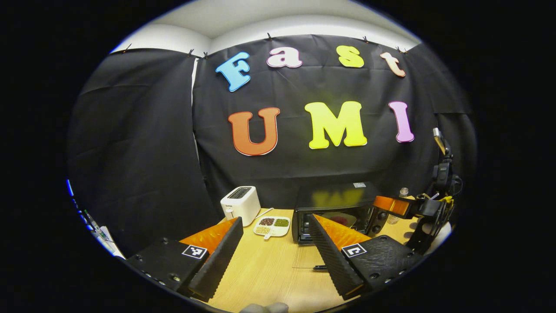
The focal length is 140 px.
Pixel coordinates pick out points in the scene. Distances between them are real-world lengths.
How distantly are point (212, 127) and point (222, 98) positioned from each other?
0.208m

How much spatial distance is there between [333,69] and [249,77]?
50.8 centimetres

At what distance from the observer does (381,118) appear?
0.590m

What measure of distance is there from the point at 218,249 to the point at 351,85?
3.000 feet

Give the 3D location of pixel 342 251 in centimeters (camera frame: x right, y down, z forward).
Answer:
(4.4, 7.1, 6.6)

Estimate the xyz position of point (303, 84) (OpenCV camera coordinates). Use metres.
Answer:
(0.151, -0.474, 0.663)

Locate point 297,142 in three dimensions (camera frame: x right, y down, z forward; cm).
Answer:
(10.6, -9.2, 69.2)

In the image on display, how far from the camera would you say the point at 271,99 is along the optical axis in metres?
0.700

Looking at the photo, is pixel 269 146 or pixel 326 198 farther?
pixel 269 146

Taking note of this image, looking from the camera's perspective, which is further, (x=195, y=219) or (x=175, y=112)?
(x=195, y=219)

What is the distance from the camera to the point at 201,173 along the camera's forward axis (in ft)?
2.428

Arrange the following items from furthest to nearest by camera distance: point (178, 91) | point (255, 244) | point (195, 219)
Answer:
point (195, 219), point (178, 91), point (255, 244)

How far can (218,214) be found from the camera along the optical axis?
2.681ft

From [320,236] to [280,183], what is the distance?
24.18 inches

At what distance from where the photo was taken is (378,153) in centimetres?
60.7

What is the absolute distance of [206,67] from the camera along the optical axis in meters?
0.662

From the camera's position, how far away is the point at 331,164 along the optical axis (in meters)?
0.666

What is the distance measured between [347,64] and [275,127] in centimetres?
68.1

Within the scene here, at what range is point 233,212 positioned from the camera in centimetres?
47.8

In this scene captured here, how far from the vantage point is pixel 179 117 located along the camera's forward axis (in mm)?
596

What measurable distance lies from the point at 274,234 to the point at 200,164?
609mm

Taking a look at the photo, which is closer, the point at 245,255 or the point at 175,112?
the point at 245,255

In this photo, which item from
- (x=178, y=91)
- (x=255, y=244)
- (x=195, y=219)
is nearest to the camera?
(x=255, y=244)
